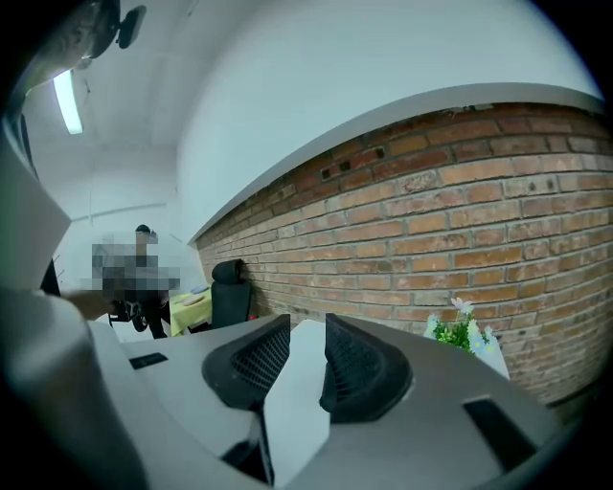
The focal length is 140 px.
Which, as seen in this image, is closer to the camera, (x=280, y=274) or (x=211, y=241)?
(x=280, y=274)

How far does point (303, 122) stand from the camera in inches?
13.59

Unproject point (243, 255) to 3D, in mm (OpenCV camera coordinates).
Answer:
(-454, 66, 983)

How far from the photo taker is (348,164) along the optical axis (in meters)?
0.436

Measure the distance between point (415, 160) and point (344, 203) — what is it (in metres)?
0.257

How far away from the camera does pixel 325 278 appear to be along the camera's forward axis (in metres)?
0.592

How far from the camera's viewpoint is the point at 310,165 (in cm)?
52.0

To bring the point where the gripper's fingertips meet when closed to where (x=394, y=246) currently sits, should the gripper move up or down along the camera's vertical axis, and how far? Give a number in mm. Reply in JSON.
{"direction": "up", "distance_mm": 51}

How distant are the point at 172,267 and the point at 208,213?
1580 millimetres

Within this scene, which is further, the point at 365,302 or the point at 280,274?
the point at 280,274

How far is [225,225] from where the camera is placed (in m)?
1.085

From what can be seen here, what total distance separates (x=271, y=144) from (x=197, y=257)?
225.8cm

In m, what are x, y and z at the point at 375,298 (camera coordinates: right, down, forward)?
(0.244, 0.186, 0.472)

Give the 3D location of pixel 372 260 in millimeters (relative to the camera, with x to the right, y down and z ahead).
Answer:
(216, 50, 460)

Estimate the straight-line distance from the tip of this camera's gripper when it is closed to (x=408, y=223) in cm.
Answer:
41.8

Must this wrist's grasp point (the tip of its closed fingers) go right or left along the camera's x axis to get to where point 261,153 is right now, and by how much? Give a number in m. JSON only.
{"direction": "left", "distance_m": 0.160}

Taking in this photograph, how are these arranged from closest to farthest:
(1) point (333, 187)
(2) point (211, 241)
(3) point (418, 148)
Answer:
(3) point (418, 148), (1) point (333, 187), (2) point (211, 241)

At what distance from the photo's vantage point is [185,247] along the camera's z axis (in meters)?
1.832

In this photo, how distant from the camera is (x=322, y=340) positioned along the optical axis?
0.534 meters

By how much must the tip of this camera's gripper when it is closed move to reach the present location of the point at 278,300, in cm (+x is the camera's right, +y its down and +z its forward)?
(-16.9, 28.0, 72.8)

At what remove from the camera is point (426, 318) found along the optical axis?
0.370 m

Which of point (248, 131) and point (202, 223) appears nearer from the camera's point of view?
point (248, 131)

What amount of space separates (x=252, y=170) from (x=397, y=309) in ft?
2.446

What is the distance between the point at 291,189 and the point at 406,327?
70.6cm

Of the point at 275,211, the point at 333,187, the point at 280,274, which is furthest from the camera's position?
the point at 280,274

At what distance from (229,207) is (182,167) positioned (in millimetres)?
1480

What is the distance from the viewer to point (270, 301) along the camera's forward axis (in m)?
0.894
